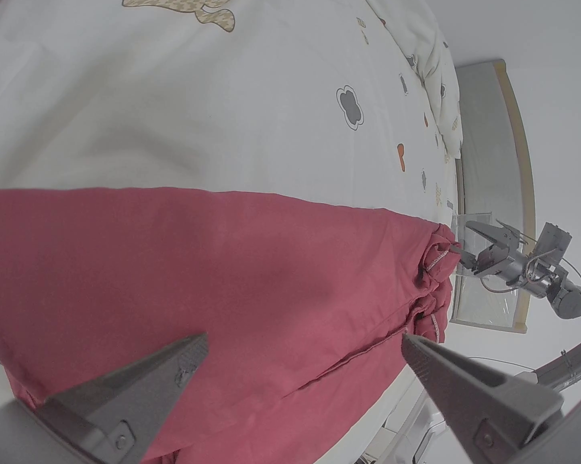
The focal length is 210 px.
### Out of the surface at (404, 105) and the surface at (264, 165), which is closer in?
the surface at (264, 165)

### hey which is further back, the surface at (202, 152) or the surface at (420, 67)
the surface at (420, 67)

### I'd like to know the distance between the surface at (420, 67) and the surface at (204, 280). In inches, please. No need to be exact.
around 25 in

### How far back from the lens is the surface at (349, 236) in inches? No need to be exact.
around 6 in

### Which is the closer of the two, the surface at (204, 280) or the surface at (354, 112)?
the surface at (204, 280)

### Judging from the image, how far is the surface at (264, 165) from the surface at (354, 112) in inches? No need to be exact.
around 5 in

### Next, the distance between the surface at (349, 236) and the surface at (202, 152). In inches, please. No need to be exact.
around 4 in

